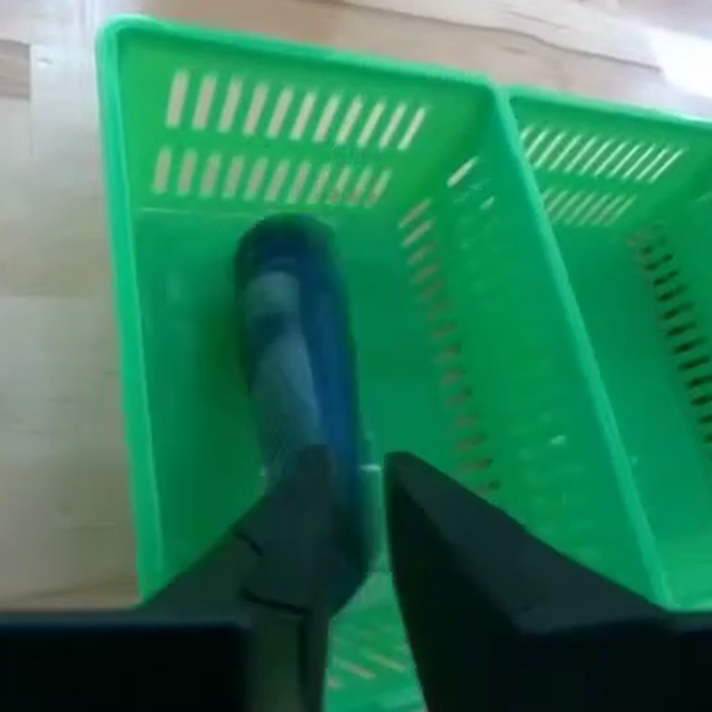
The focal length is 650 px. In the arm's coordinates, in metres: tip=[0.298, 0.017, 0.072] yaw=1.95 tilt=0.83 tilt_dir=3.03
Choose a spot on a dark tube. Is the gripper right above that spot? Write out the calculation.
Dark tube: pixel (301, 377)
Spot straight below the gripper: (211, 525)
Offset right in the image ≈ 0.003 m
Offset up in the image ≈ 0.028 m
Image right, in the arm's axes = (cos(yaw), sin(yaw)) = (cos(1.95), sin(1.95)) = (-0.370, 0.929)
Image up, in the arm's axes = (-sin(yaw), cos(yaw)) = (-0.929, -0.370)
Move = offset right × image right + offset up × image up = 0.003 × (-0.370, 0.929) + 0.028 × (-0.929, -0.370) = (-0.027, -0.008) m
Target = tip + move = (0.298, 0.017) + (-0.027, -0.008) = (0.271, 0.009) m
Length of the move = √((-0.027)² + (-0.008)²) = 0.028 m
Lined up (within 0.02 m)? 0.028 ≥ 0.02, so no
